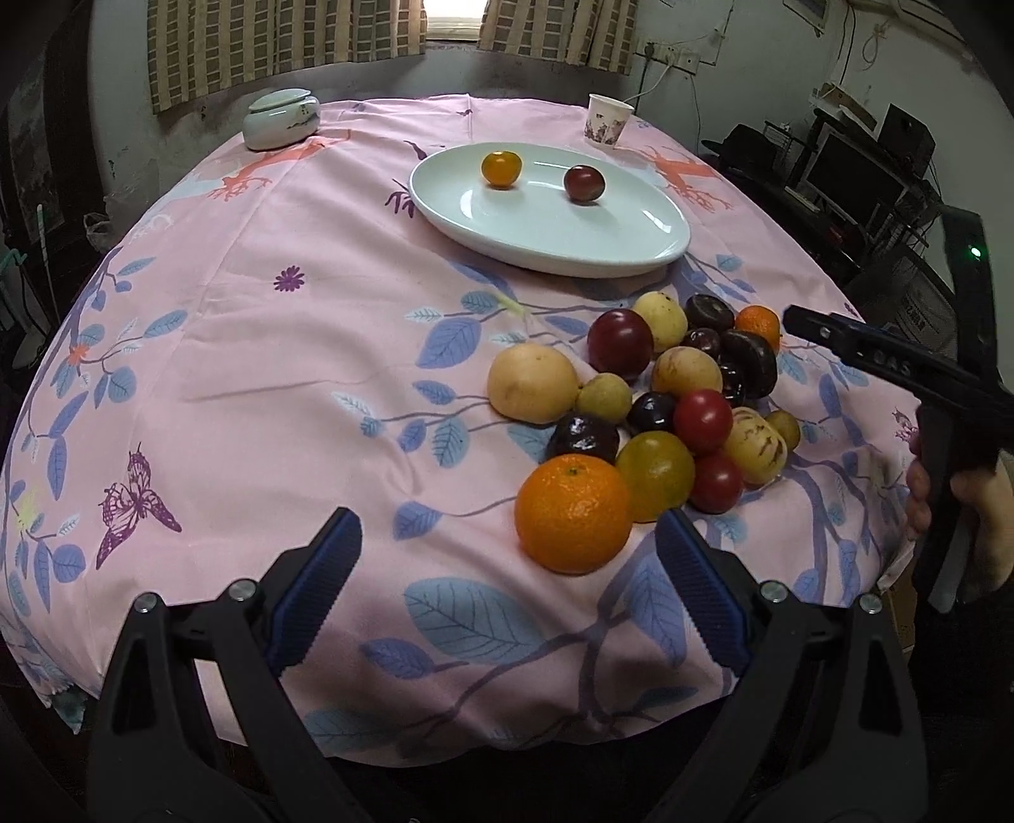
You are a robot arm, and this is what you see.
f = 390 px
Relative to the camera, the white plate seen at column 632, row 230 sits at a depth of 33 centimeters.
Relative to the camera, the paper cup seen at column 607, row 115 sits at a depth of 46 centimeters.
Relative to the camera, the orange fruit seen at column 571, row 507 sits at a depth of 13 centimeters.
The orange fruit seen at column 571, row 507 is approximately 4 centimeters in width.
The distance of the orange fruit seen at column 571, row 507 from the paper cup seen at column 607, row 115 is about 59 centimeters.
